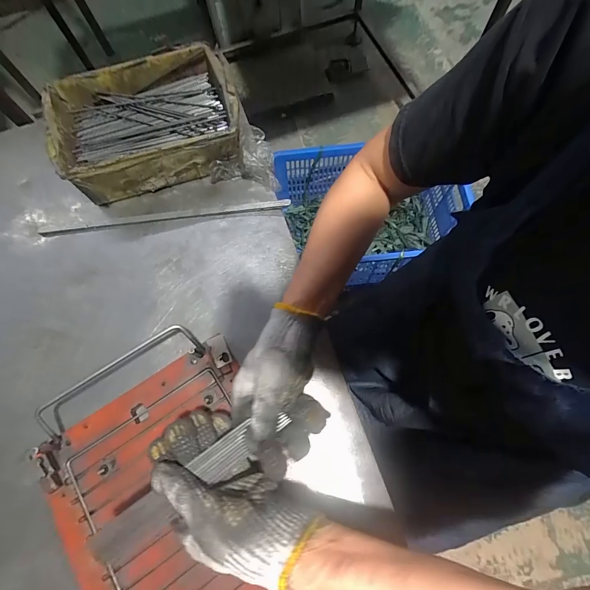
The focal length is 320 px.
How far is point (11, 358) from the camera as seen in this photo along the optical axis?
408 millimetres

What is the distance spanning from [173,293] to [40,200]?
0.267 m

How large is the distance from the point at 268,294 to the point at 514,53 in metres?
0.322

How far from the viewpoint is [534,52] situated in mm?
184

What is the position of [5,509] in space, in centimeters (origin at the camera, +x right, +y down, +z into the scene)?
(-32.7, 24.3, 35.9)

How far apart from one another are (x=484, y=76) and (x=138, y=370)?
445 mm

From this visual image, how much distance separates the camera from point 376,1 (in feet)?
4.800

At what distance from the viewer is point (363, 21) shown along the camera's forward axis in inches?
56.66

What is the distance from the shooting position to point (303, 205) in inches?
48.60

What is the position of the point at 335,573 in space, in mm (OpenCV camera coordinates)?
(29, 204, 232)

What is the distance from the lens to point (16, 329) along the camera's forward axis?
16.40 inches

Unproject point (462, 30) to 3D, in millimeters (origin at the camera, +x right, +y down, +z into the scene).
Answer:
(741, -1175, 1410)

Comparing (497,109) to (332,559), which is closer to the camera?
(497,109)

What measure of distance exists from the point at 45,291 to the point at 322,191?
3.137 ft

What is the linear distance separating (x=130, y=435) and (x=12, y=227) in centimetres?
35.9

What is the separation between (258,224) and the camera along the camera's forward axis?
0.462 meters

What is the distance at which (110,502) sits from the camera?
339mm

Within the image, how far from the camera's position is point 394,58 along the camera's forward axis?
1379mm

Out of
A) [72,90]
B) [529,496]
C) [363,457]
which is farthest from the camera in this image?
[72,90]

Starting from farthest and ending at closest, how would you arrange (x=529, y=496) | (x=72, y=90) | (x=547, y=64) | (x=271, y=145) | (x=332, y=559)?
(x=271, y=145) > (x=72, y=90) > (x=529, y=496) > (x=332, y=559) > (x=547, y=64)

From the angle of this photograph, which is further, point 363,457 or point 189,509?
point 363,457

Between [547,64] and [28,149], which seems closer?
[547,64]

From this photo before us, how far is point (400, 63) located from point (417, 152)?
1.473 meters
